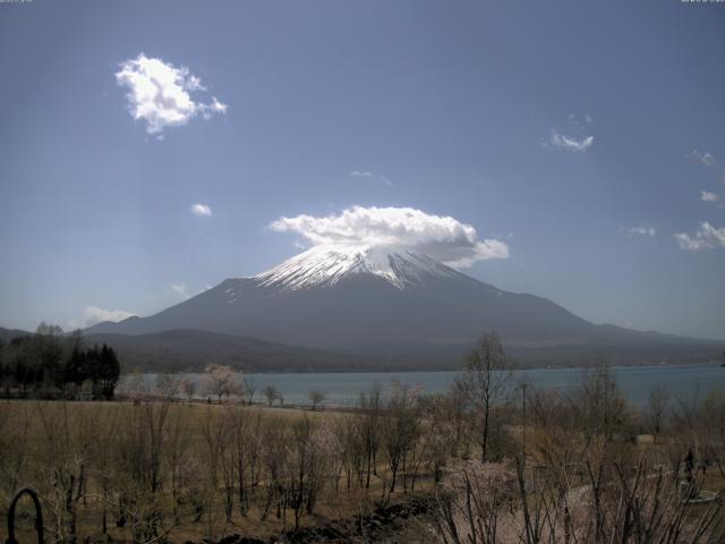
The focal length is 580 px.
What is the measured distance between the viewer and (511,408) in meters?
41.9

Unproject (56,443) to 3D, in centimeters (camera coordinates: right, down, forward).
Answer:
(-1140, 639, 2141)

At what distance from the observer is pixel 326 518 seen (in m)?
28.1

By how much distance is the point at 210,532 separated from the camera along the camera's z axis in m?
22.9

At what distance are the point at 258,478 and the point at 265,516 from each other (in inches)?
113

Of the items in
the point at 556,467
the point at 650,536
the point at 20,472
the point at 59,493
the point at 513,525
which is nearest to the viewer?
the point at 650,536

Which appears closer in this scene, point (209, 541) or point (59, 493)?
point (59, 493)

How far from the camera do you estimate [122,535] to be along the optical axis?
868 inches

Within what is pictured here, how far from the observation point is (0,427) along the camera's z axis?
22.9 metres

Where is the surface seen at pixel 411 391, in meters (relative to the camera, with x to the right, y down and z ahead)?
(3.91, 9.48, 45.62)

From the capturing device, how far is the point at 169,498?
21.6 metres

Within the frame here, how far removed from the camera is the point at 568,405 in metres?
44.8

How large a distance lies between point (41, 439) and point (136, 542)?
9.55 m

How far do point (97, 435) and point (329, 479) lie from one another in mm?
13057

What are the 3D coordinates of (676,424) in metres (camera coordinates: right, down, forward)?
(22.47, 10.89, 41.12)

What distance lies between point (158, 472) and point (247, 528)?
4.57 m

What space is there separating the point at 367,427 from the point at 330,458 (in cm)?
635

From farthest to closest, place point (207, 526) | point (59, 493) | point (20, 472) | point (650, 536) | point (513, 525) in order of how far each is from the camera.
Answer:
point (207, 526)
point (20, 472)
point (59, 493)
point (513, 525)
point (650, 536)

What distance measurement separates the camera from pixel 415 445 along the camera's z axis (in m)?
37.4

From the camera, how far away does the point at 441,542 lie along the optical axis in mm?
8570

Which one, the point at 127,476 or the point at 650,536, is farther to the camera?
the point at 127,476

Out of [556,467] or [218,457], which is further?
[218,457]

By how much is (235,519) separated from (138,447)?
213 inches
